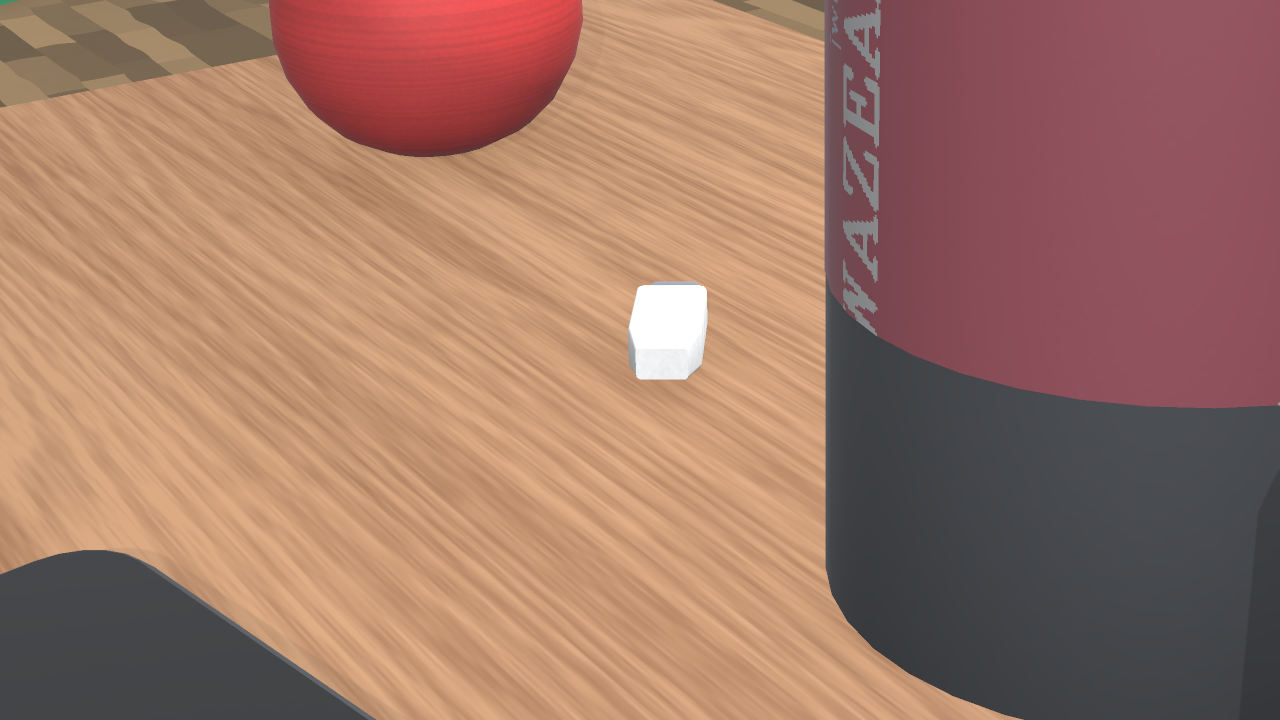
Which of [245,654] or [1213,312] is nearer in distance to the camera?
[1213,312]

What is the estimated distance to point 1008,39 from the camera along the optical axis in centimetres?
21.0

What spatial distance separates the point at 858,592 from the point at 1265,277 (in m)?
0.066

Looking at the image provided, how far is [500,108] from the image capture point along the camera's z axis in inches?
15.85

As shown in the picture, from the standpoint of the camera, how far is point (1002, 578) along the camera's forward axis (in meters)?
0.234

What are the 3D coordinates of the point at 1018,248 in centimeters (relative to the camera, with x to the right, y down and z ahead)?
(3.8, -1.1, 21.8)

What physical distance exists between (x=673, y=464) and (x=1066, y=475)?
3.29 inches

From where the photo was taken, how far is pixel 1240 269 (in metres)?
0.212

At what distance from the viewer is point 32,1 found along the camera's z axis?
126.51 inches

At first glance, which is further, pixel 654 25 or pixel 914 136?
pixel 654 25

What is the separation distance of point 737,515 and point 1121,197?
89mm

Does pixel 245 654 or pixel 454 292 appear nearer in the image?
pixel 245 654

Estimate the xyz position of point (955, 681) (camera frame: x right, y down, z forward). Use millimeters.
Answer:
(35, 36, 243)

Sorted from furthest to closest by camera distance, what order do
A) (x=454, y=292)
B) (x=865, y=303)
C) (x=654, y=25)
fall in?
(x=654, y=25) > (x=454, y=292) > (x=865, y=303)

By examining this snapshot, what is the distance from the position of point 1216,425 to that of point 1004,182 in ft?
0.108

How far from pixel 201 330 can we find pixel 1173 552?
0.177 meters

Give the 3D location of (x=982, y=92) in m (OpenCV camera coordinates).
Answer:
(0.034, -0.026, 0.214)

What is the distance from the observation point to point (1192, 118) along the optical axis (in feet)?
0.676

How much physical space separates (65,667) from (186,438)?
2.93 inches

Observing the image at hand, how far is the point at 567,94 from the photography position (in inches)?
17.93

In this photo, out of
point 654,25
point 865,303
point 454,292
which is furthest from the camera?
point 654,25

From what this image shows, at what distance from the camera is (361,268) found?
14.55 inches

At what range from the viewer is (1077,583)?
23.0cm
